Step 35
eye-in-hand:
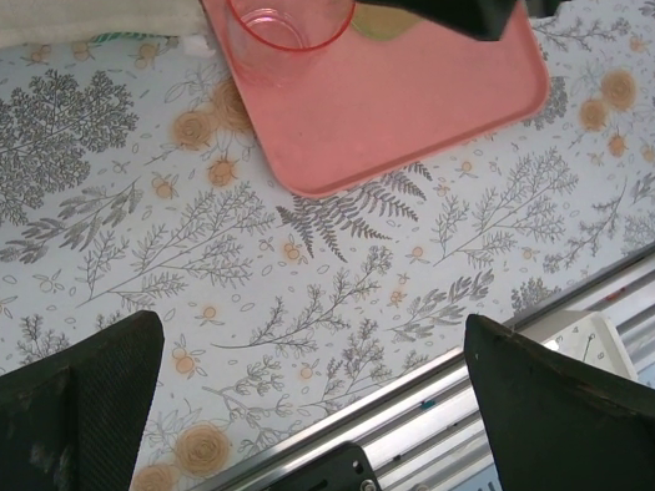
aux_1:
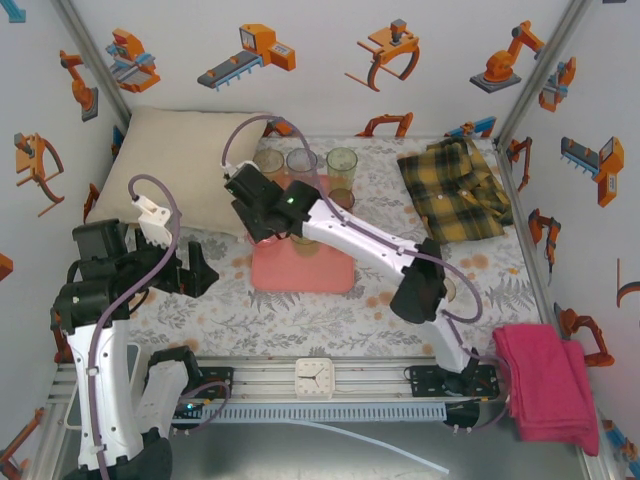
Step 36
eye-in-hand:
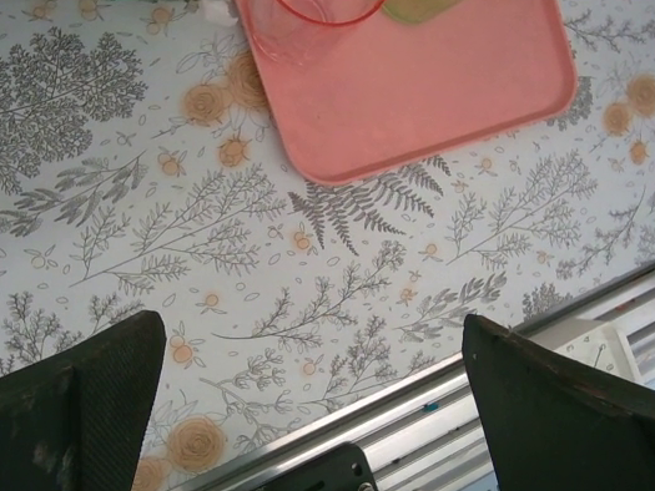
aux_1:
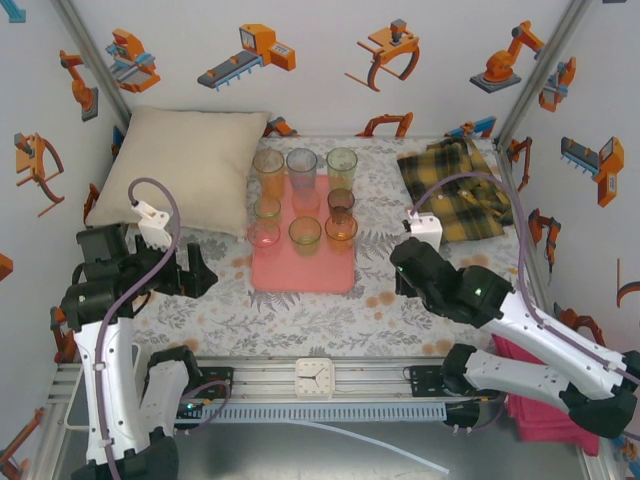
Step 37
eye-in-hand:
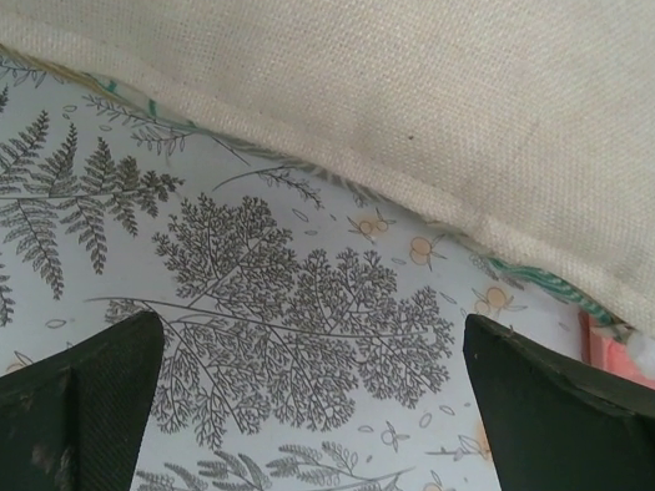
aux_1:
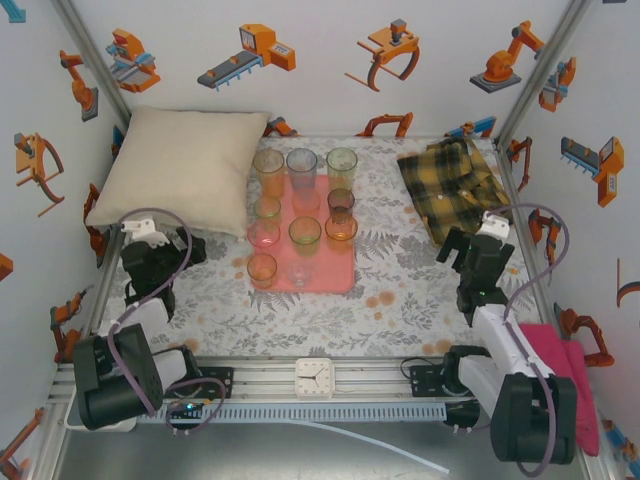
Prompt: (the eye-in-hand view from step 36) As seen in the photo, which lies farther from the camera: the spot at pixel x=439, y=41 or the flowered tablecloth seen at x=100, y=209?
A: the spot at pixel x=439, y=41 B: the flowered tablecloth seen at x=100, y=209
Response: A

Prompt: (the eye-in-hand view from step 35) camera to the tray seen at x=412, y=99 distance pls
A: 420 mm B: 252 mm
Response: A

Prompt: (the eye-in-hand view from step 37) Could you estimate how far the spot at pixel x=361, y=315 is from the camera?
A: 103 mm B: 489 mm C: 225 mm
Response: C

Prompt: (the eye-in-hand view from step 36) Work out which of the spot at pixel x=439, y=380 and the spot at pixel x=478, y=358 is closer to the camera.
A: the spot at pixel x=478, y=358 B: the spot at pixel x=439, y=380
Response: A

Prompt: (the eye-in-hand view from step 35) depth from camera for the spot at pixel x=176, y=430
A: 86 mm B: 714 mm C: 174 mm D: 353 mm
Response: D

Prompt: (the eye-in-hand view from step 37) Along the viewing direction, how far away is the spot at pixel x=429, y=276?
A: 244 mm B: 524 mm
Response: A

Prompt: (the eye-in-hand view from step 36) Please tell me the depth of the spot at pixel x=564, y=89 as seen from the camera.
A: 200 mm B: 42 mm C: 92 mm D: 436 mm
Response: D

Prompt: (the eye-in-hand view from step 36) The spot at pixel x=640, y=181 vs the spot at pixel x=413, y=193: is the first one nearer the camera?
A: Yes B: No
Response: B

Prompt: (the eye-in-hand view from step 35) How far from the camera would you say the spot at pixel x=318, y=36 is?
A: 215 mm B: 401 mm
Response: B

